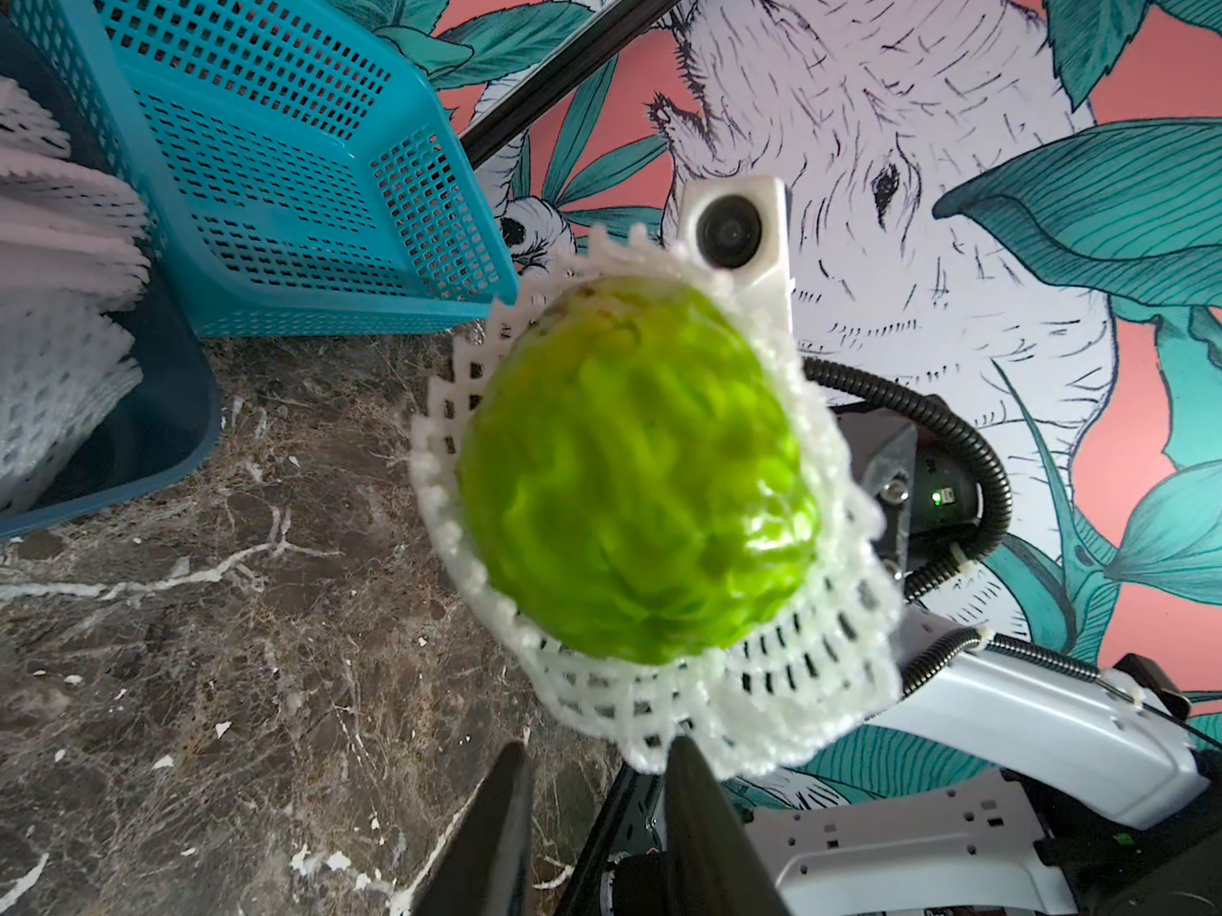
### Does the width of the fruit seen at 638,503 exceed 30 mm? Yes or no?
yes

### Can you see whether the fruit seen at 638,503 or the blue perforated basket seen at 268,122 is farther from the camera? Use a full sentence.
Between the blue perforated basket seen at 268,122 and the fruit seen at 638,503, the one that lies farther from the camera is the blue perforated basket.

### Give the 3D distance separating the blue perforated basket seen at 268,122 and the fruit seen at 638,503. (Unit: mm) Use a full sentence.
The segment joining the blue perforated basket seen at 268,122 and the fruit seen at 638,503 has a length of 567 mm.

